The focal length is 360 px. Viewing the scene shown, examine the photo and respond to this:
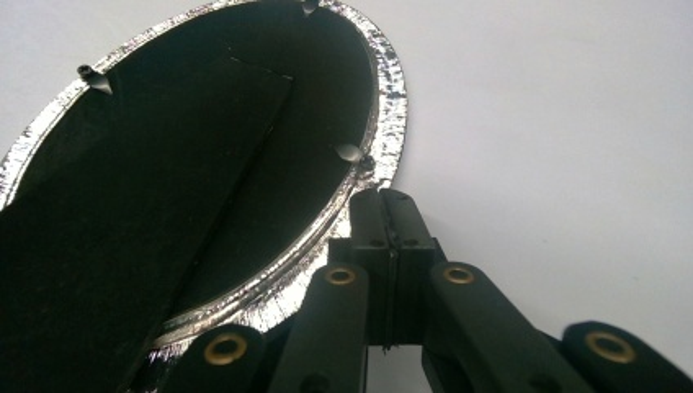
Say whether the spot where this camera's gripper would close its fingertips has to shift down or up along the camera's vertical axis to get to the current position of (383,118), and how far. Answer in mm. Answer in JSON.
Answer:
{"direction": "up", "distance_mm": 34}

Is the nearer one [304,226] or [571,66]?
[304,226]

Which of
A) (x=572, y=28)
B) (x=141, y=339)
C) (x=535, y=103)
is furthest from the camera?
(x=572, y=28)

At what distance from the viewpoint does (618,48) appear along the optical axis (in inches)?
6.89

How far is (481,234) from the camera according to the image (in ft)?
0.39

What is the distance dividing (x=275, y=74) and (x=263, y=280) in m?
0.10

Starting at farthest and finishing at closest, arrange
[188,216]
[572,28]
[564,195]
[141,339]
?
[572,28], [564,195], [188,216], [141,339]

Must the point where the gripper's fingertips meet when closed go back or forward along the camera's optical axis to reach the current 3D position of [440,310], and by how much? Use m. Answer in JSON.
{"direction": "back", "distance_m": 0.050}

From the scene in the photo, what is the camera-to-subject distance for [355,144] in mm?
115

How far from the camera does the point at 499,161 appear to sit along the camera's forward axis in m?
0.14

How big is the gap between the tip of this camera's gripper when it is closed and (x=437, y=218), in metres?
0.03

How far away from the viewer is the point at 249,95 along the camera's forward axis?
0.15m

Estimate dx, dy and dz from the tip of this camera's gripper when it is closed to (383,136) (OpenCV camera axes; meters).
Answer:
(0.004, -0.026, 0.006)

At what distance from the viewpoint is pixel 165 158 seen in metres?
0.13

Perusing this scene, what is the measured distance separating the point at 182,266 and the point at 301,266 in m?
0.03

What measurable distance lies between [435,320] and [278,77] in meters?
0.12

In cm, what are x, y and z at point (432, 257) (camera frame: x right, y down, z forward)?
(1.8, 1.3, 7.4)

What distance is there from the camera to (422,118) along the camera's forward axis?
0.14m

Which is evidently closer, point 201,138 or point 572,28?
point 201,138

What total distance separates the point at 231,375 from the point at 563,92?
6.74 inches

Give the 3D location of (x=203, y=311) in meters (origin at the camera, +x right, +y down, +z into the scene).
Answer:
(-0.036, 0.029, 0.090)

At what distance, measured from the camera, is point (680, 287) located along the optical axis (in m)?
0.11

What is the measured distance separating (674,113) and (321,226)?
0.545 feet

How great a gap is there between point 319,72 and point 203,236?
0.08 meters

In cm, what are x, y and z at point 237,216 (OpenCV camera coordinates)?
(-3.2, 0.6, 10.6)

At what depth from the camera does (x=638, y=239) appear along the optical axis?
12.2 cm

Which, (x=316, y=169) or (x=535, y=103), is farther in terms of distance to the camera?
(x=535, y=103)
